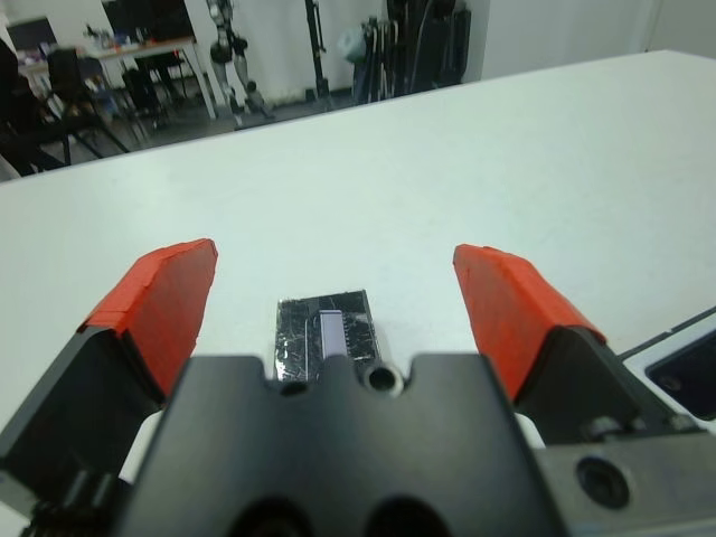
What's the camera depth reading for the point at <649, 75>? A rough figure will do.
55 cm
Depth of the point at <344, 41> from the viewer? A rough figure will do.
278 cm
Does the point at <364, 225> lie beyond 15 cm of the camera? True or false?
true
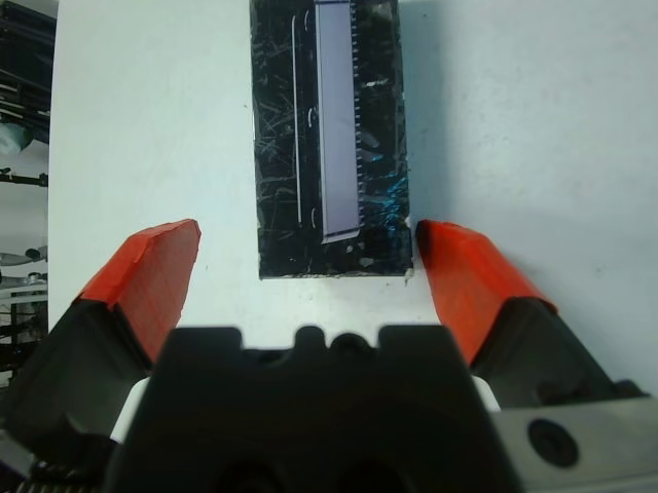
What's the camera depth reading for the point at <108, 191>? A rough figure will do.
33 cm
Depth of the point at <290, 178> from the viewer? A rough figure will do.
12 cm
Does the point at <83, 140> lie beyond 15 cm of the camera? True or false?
true
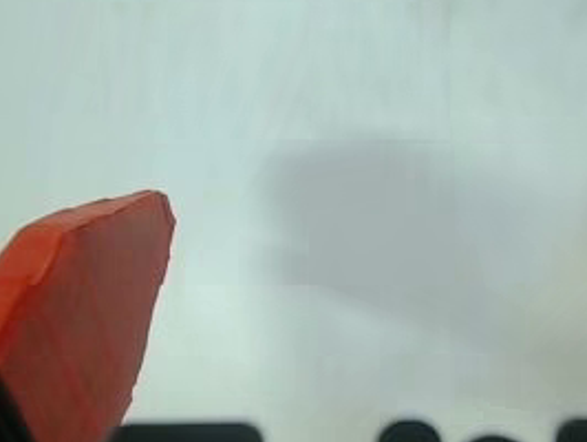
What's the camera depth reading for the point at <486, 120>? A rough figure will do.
12 cm
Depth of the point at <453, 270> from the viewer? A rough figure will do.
12 cm
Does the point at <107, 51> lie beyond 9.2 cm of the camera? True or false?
true
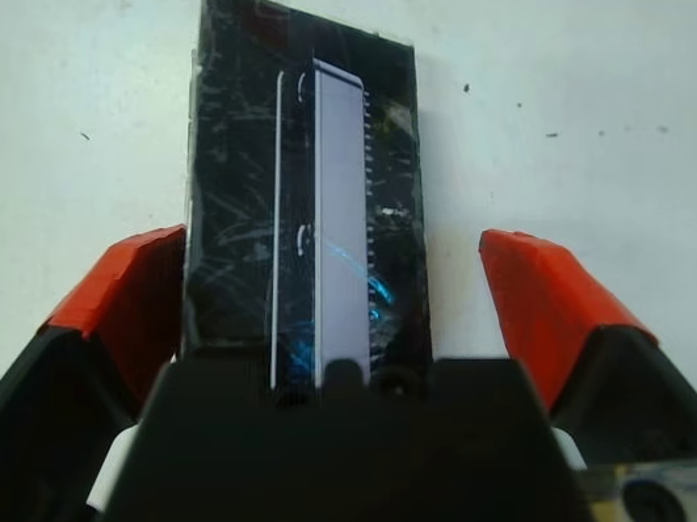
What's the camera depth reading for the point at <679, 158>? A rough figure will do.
14 cm
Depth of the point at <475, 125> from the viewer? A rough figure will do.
14 cm
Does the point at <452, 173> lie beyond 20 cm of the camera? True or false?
false
